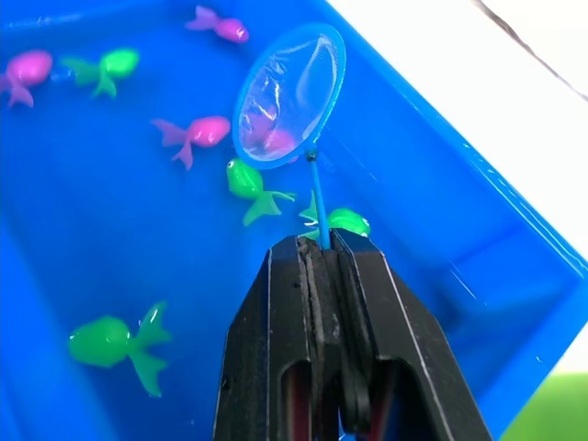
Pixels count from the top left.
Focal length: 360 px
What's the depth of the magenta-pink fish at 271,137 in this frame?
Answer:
18.4 centimetres from the camera.
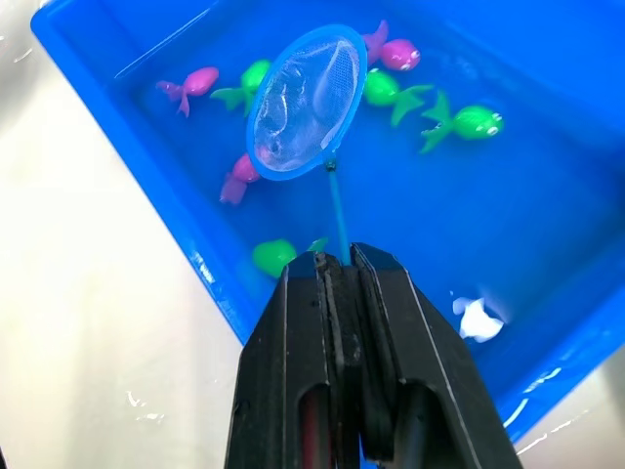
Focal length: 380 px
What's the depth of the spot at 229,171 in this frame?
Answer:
22.5 centimetres from the camera.
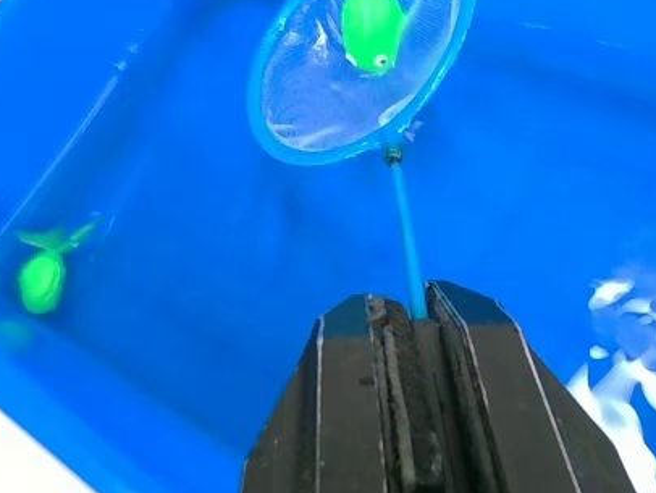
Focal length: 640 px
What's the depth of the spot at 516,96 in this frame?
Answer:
20.9 centimetres from the camera.
